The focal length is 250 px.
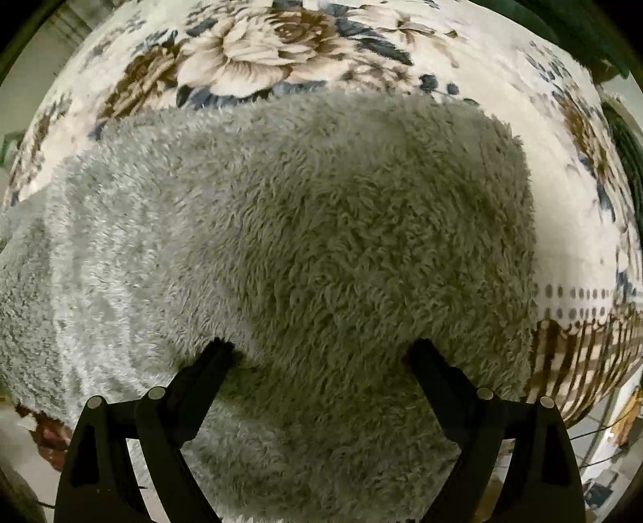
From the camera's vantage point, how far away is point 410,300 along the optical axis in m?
0.10

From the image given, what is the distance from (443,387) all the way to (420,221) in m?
0.07

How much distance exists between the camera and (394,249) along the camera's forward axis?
10.3cm

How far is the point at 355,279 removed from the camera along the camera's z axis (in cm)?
10.4

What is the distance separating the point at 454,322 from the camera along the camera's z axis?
0.331 feet

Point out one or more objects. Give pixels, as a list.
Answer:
- pants [306,225]
- floral blanket [257,52]

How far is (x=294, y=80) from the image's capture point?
0.18m

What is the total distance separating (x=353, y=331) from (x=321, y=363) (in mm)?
21

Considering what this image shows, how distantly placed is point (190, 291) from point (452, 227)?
0.13m

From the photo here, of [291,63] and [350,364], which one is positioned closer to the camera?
[350,364]

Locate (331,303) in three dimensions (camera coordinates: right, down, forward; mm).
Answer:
(4, 12, 105)

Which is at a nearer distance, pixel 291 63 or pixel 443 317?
pixel 443 317

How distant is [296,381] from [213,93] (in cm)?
25.8

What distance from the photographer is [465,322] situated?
0.10 m

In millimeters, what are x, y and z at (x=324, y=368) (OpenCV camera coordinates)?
(1, 42, 105)

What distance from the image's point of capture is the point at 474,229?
0.10 m

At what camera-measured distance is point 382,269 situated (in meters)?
0.10
